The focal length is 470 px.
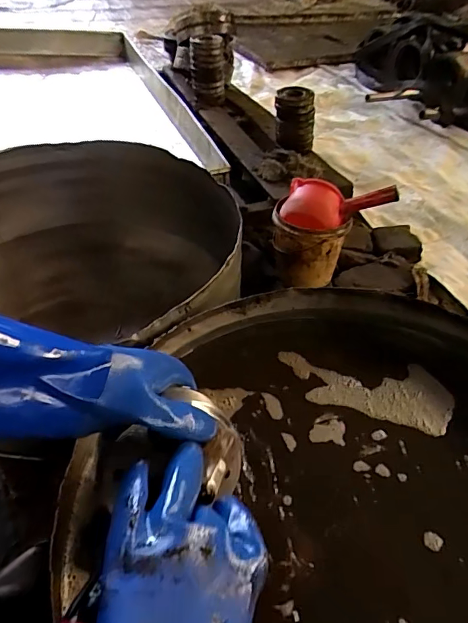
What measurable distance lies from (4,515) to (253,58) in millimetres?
2502

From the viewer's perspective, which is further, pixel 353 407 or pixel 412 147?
pixel 412 147

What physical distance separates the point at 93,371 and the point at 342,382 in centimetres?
32.4

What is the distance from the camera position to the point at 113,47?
215.3 cm

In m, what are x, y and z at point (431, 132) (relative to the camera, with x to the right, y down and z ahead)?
(0.758, -0.690, 1.805)

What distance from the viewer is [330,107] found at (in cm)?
199.9

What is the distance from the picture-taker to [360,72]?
2.23 metres

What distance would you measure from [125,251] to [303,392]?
61.8 cm

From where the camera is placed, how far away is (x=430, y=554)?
0.43 m

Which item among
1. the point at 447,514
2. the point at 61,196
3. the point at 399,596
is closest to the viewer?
the point at 399,596

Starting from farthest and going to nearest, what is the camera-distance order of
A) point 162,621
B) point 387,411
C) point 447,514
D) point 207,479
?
point 387,411 > point 447,514 > point 207,479 > point 162,621

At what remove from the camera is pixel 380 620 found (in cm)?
39.5

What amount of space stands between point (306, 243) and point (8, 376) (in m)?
0.79

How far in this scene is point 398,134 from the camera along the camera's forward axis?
1.80 meters

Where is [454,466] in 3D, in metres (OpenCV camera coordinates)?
(0.233, 0.164, 0.496)

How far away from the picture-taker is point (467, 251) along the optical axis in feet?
4.28

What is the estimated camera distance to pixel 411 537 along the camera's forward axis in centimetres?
44.4

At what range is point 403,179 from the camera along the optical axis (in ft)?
5.00

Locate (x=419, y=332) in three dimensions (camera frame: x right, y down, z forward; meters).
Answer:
(0.243, 0.027, 0.616)

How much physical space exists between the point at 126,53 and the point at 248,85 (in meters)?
0.58

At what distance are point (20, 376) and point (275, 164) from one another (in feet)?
3.75

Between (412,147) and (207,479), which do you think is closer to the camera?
(207,479)
